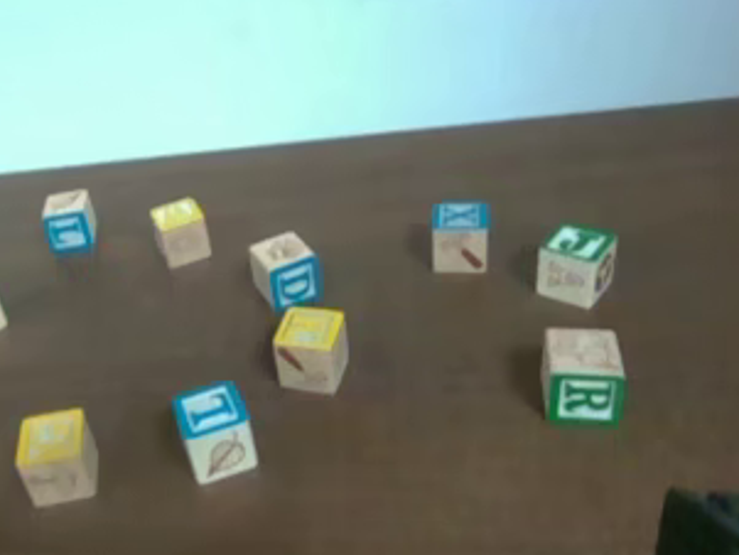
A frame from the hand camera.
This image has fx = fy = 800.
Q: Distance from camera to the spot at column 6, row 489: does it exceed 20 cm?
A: Yes.
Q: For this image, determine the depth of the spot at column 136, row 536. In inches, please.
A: ~13.7 in.
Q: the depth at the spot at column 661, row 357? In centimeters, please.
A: ~43.1 cm.
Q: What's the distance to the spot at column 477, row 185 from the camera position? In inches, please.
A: ~22.7 in.
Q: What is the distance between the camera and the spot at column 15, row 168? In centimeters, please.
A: ~64.6 cm.
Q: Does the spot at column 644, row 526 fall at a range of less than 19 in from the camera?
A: Yes.
